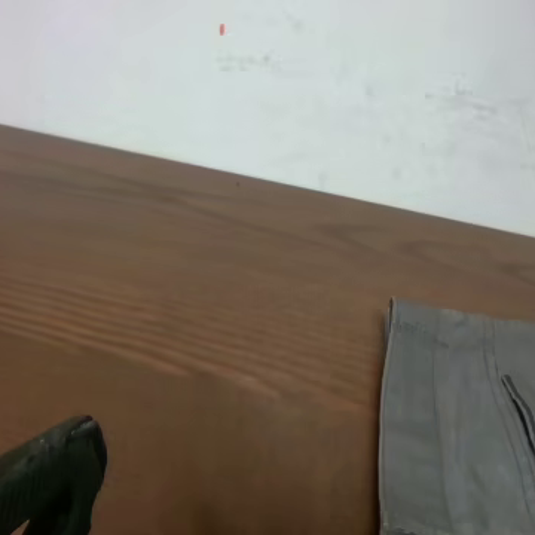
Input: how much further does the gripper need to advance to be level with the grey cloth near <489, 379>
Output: 9.0 inches
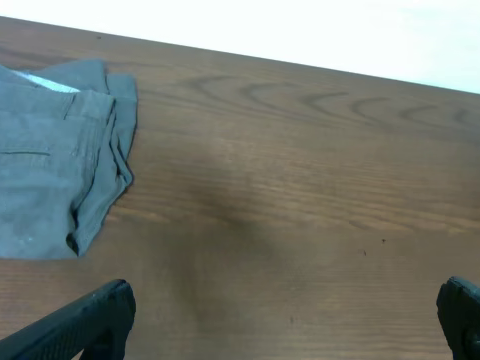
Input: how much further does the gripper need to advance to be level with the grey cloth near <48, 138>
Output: 12.1 inches
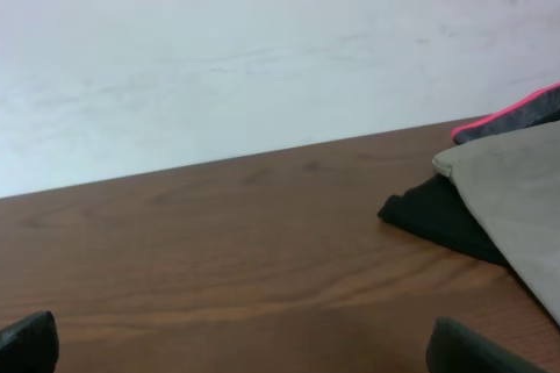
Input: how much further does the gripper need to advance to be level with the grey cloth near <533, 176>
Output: 11.2 inches
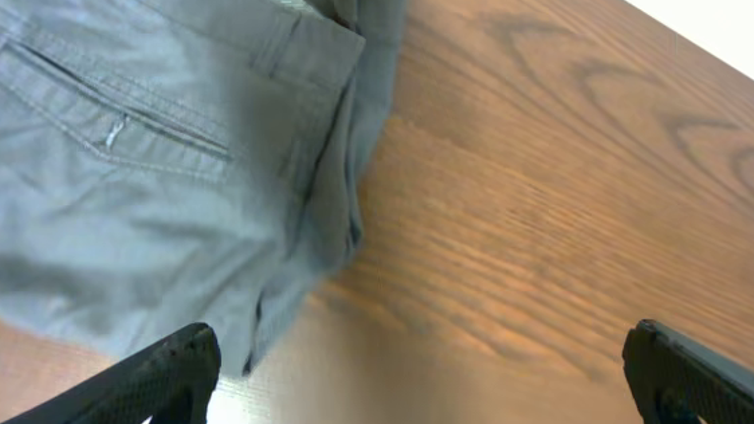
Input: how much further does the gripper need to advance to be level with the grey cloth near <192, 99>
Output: 7.3 inches
